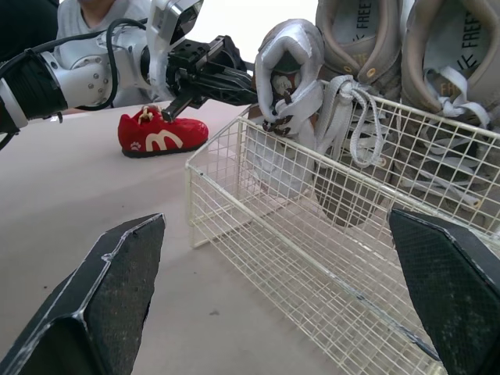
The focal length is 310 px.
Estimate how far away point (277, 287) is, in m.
0.31
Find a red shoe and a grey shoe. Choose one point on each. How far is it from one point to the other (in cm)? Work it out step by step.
Red shoe: pixel (146, 136), depth: about 50.1 cm
Grey shoe: pixel (450, 58), depth: about 22.6 cm
Difference across the image: about 31.9 cm
Depth difference = 50.1 - 22.6 = 27.5 cm
Distance = sqrt(difference across the image^2 + depth difference^2) = sqrt(31.9^2 + 27.5^2) = 42.1 cm
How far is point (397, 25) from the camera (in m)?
0.24
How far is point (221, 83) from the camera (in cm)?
30.5
